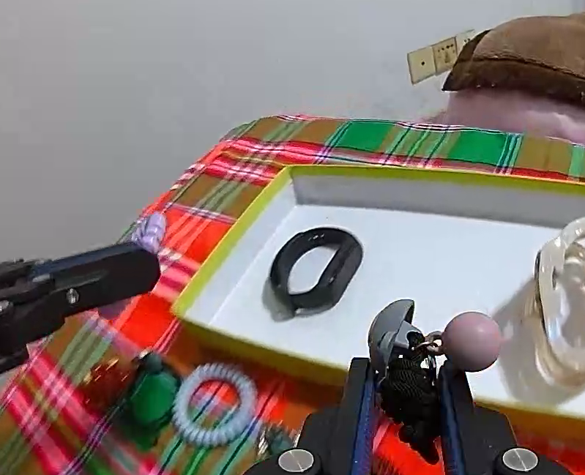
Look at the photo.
Measure the mauve bead at (474, 342) to pixel (292, 337), straight line. (Unit: inches) Answer in a sentence.
Answer: distance from the mauve bead at (474, 342) to pixel (292, 337) is roughly 6.6 in
Find the depth of pixel (292, 337). (Unit: inches) Answer in a sentence.
Answer: The depth of pixel (292, 337) is 10.4 in.
Say the depth of the mauve bead at (474, 342). (Unit: inches) Answer in a sentence.
Answer: In camera coordinates, the mauve bead at (474, 342) has a depth of 4.2 in.
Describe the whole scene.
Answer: A shallow white tray with a yellow-green rim rests on a brightly coloured plaid cloth, with a black band and a pale looped item inside it. Small accessories, including a pale blue coil, lie in front of it, and dark gripper fingers reach in near a black cord with a pink bead. Behind are a plain wall with sockets and a brown, soft-looking item.
What is the depth value of the black corded charm at (410, 403)? (Unit: inches) Answer in a sentence.
Answer: Looking through the camera, the black corded charm at (410, 403) is about 4.1 in away.
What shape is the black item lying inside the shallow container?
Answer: It is a rounded oval loop with an open middle.
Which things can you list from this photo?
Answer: There is a shallow white tray with a yellow-green rim, a black band, a pale blue coil, a black cord with a pink bead, a plaid cloth, wall sockets and dark gripper parts.
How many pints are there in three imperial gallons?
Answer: There are 24 pints in three imperial gallons.
